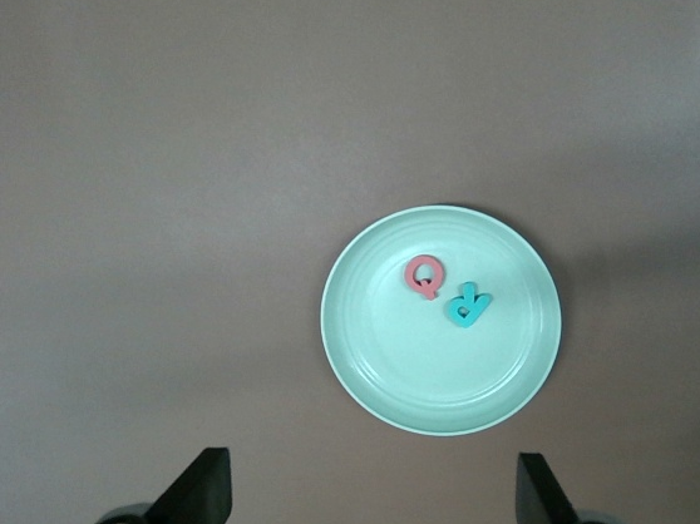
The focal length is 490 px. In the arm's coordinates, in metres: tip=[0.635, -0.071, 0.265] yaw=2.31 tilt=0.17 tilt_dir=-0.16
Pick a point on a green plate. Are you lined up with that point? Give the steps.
Green plate: at (376, 350)
Spot straight below the gripper: (433, 306)
Error right in the picture ~ -0.050 m
Error up in the picture ~ -0.041 m
Picture right, in the arm's axes = (cos(yaw), sin(yaw)) = (cos(2.31), sin(2.31)) = (-0.674, 0.739)
Picture up, in the arm's axes = (-sin(yaw), cos(yaw)) = (-0.739, -0.674)
Move = error right * picture right + error up * picture up = -0.050 * (-0.674, 0.739) + (-0.041) * (-0.739, -0.674) = (0.064, -0.009) m
Target = tip + move = (0.635, -0.071) + (0.064, -0.009) = (0.699, -0.080) m
Distance to move = sqrt(0.064**2 + (-0.009)**2) = 0.065 m
Lined up (within 0.02 m)? 0.065 >= 0.02, so no
